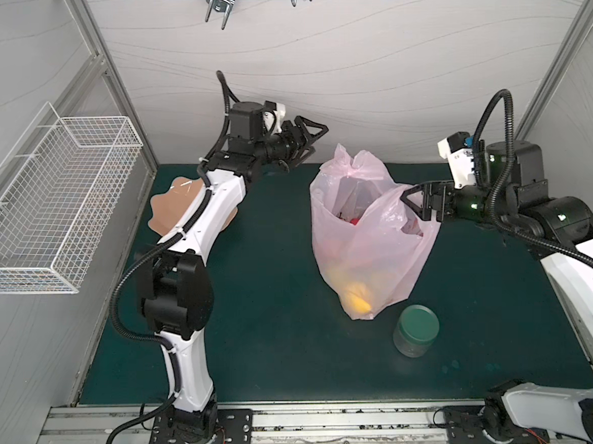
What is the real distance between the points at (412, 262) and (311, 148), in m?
0.343
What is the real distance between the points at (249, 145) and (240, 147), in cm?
1.9
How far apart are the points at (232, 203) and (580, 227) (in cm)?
49.6
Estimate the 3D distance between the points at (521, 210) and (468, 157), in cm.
13.9
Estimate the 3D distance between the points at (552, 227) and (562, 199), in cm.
5.8
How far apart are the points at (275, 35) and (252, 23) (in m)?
0.069
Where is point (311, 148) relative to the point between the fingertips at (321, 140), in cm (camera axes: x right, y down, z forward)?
-2.5, 1.5, 2.5
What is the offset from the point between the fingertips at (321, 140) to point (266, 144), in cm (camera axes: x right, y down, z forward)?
-11.3, 2.4, -10.0
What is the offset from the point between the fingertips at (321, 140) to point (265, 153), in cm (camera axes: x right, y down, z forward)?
-11.4, 4.3, -10.4
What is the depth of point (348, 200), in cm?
102.3
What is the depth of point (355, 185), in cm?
102.4
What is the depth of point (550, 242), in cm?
45.5
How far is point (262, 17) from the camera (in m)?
0.903
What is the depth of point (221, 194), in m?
0.600
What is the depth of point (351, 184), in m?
1.025
